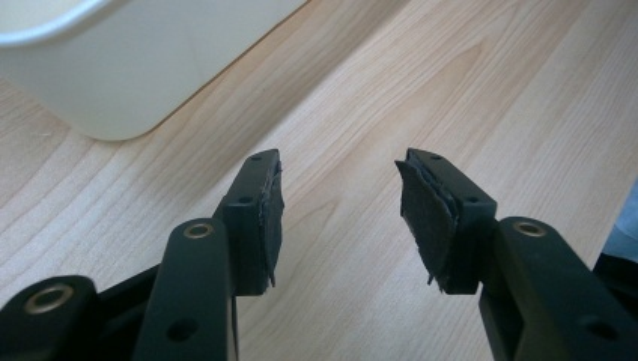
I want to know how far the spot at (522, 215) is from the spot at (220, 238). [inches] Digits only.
6.7

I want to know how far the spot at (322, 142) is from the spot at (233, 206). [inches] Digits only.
4.0

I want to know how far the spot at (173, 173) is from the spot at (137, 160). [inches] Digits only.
0.7

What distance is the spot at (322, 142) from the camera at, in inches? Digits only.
6.8

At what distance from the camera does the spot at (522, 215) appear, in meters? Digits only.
0.177

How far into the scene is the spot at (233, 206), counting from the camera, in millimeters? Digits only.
79

